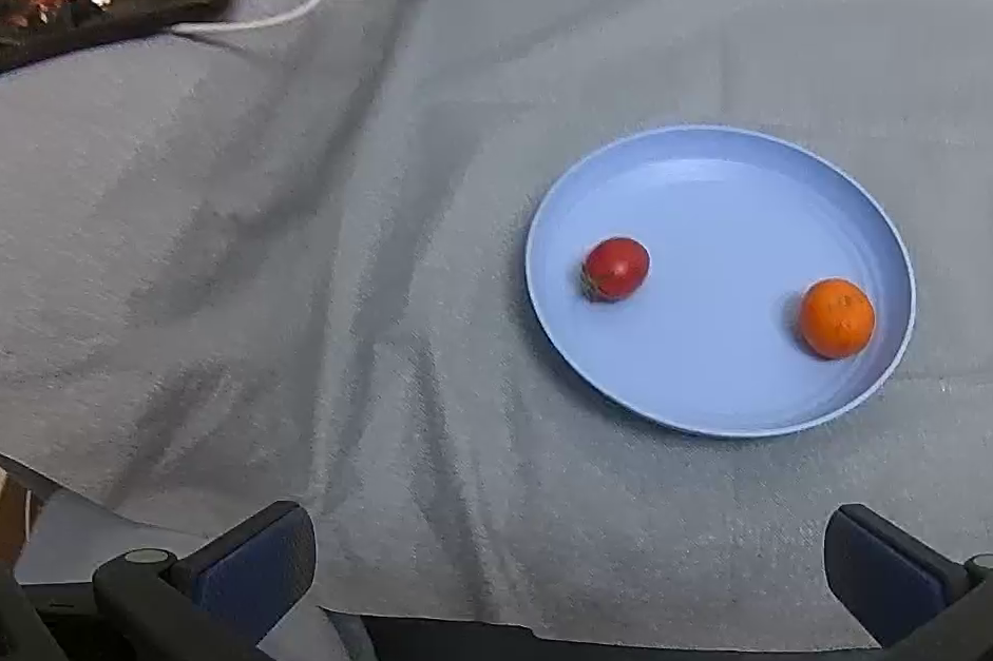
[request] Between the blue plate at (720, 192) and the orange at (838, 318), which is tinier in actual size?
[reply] The orange.
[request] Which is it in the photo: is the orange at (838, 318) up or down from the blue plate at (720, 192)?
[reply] Down.
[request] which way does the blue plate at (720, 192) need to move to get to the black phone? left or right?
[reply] Left.
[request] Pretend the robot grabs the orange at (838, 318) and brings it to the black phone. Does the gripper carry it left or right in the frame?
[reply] Left.
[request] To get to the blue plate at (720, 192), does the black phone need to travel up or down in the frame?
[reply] Down.
